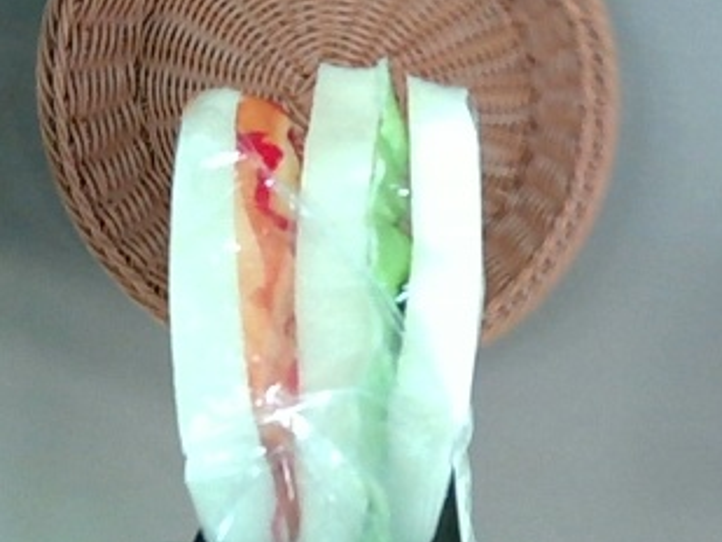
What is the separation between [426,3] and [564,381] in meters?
0.238

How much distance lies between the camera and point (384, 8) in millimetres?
468

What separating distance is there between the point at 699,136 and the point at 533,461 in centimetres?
22.2

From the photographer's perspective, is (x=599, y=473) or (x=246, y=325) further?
(x=599, y=473)

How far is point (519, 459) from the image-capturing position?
56.5 cm

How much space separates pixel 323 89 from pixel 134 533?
0.519 m

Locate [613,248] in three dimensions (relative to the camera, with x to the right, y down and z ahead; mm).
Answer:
(144, -13, 510)

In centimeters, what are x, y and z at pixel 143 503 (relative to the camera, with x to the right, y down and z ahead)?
(-14.1, 15.1, 61.3)

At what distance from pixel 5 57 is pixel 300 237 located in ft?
1.412

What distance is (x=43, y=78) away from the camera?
18.32 inches

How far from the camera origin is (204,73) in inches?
19.46

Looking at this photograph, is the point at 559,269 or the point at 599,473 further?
the point at 599,473

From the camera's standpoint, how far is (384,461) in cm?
13.6

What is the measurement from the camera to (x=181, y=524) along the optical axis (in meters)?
0.616

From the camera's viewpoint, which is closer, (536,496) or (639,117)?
(639,117)

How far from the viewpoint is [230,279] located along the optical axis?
0.146 metres

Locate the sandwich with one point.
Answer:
[325,386]

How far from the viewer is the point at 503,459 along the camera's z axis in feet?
1.859
